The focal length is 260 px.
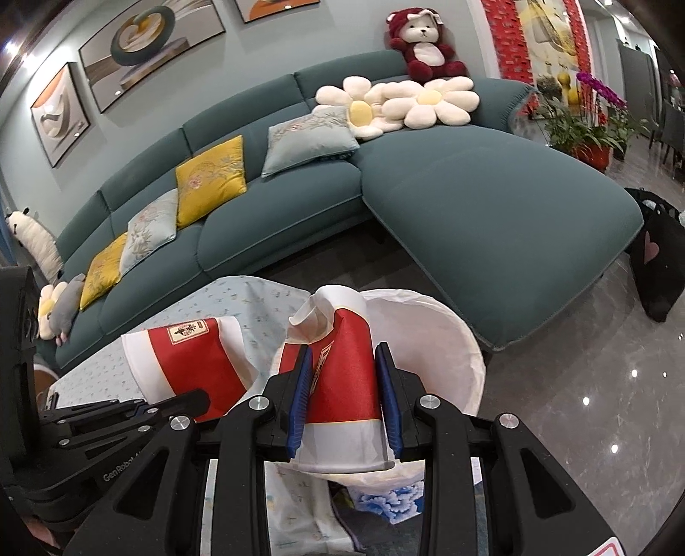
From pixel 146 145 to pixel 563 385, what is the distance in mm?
2254

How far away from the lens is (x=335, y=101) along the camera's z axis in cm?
112.8

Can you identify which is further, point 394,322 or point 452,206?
point 452,206

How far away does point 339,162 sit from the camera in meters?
0.983

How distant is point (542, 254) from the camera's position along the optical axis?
15.75 inches

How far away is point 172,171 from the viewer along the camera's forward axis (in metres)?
1.175

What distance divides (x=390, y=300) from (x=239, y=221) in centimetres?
76.6

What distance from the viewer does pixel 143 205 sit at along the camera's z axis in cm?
115.7

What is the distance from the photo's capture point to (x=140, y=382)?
0.116m

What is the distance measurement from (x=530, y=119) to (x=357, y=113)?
3.902ft

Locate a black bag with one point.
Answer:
(659, 252)

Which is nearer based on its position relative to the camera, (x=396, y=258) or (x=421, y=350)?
(x=421, y=350)

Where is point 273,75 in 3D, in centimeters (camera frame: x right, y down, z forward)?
(-41.4, -125.3, 115.2)

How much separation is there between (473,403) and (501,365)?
1.810 feet

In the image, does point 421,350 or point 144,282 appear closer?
point 421,350

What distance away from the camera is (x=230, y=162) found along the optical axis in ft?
3.497

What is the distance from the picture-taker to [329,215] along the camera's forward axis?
3.089 feet

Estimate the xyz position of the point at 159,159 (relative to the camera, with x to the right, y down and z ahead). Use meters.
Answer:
(-1.069, -0.744, 1.130)
